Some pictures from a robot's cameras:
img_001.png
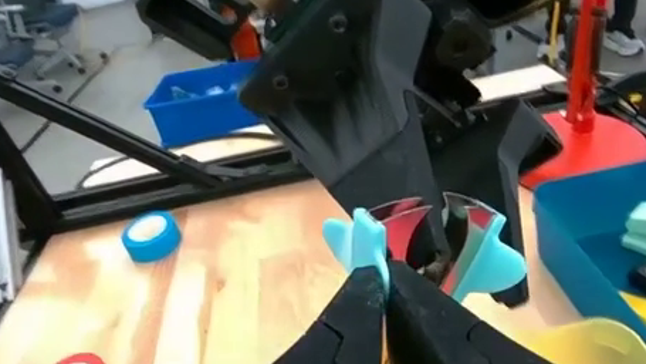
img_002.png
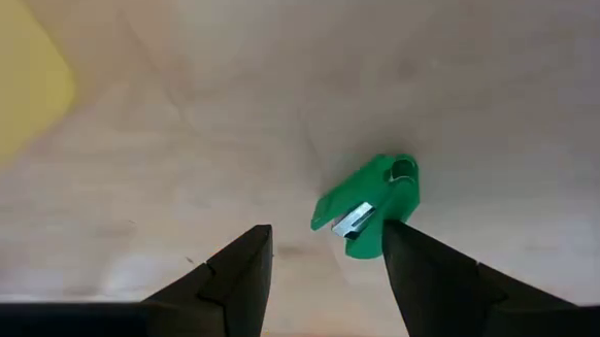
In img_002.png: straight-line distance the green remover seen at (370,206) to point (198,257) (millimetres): 100
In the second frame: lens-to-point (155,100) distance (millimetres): 118
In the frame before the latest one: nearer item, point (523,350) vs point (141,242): point (523,350)
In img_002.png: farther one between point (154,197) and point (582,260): point (154,197)
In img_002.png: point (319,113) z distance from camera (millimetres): 106
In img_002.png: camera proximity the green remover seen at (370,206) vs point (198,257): green remover seen at (370,206)
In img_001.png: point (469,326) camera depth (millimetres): 70
